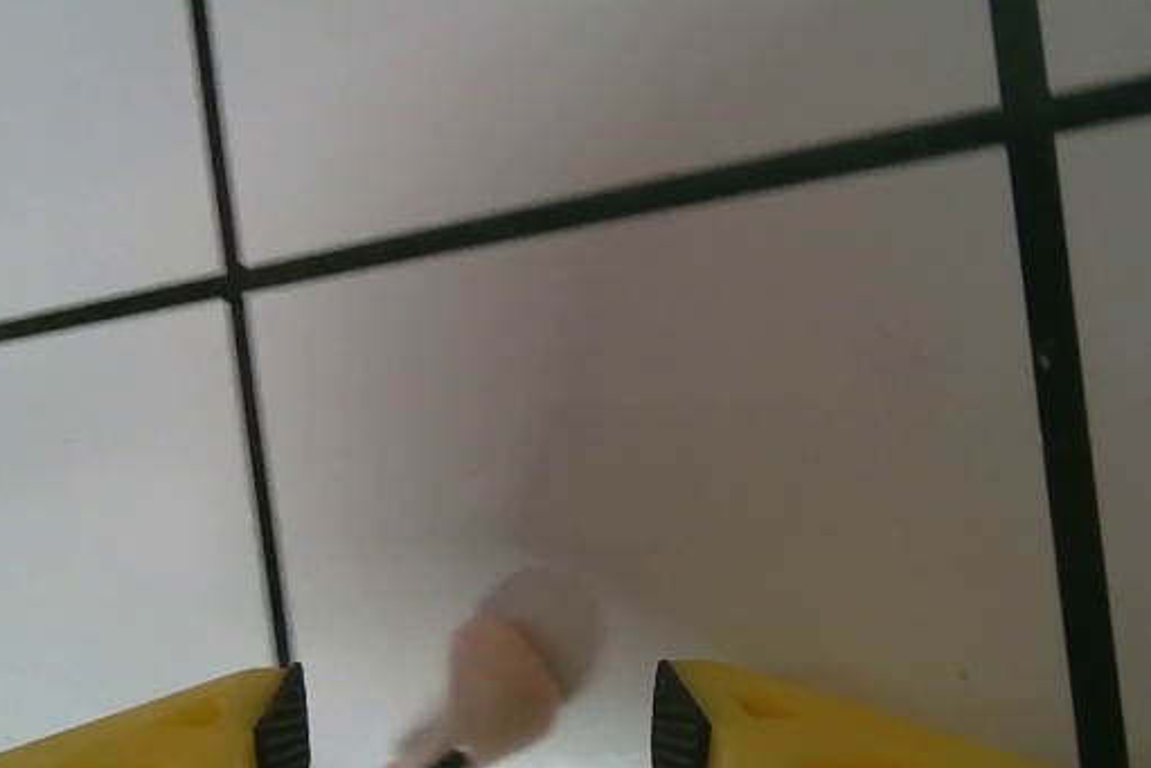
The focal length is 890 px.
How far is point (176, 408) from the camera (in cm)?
13.8
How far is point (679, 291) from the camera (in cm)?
10.1
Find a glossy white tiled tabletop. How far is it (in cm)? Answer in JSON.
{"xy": [685, 59], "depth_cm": 9.8}
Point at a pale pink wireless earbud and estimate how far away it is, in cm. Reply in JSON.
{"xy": [494, 701], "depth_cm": 11.5}
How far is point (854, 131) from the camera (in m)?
0.09
